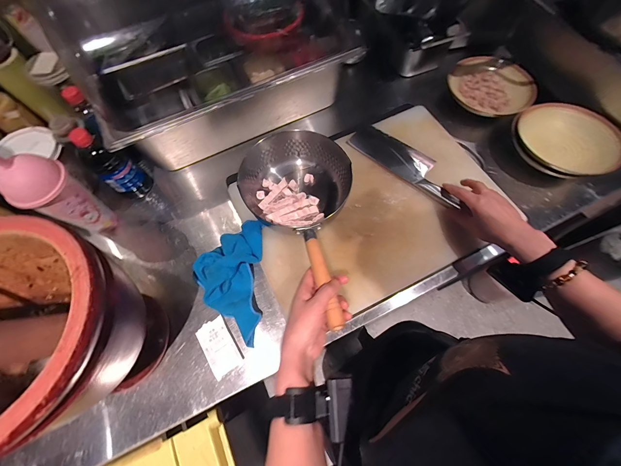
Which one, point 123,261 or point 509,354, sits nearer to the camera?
point 509,354

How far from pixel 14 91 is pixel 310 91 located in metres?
0.572

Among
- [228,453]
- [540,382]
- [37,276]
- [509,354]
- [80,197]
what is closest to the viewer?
[540,382]

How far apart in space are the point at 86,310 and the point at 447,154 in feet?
2.162

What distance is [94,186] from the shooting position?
60.6 centimetres

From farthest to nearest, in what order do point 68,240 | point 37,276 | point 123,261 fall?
point 123,261
point 37,276
point 68,240

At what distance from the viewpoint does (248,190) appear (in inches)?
21.08

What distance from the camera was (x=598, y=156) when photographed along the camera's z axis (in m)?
0.614

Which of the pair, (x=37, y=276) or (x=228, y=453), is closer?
(x=37, y=276)

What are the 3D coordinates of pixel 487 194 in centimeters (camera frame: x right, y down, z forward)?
(30.6, -6.6, 47.5)

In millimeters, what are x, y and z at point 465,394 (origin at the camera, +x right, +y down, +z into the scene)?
(127, 133, 225)

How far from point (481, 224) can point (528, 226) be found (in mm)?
63

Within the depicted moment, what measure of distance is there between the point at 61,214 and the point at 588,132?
104.2cm

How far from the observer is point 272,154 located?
18.96 inches

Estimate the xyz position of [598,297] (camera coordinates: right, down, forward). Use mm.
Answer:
(377, 85, 358)

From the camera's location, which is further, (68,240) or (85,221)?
(85,221)

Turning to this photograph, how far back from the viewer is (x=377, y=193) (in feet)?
1.840

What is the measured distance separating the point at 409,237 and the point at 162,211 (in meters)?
0.597

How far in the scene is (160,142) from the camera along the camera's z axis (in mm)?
529

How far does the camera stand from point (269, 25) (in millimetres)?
565

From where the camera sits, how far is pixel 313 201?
548 millimetres

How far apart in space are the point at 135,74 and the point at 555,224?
91.3 cm

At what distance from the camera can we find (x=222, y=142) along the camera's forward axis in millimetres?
610
